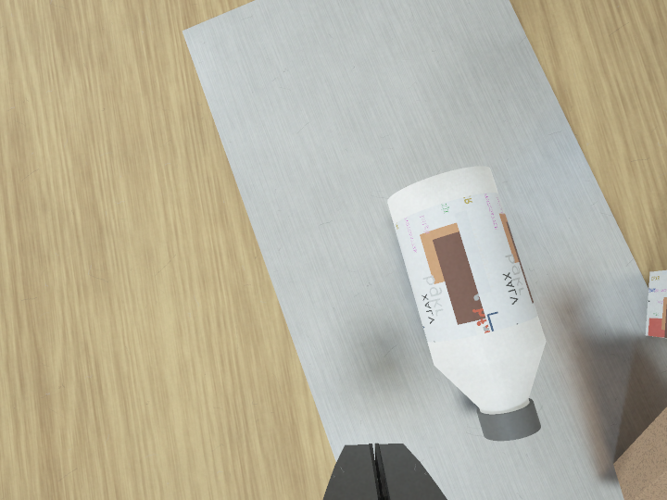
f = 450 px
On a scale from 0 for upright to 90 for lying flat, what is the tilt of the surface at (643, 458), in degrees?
0
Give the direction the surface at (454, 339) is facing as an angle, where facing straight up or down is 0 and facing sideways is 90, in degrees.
39
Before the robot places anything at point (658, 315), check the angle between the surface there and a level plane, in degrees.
90
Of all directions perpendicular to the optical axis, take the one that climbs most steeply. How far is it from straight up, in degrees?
81
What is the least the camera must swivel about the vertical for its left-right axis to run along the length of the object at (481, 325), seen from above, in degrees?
75
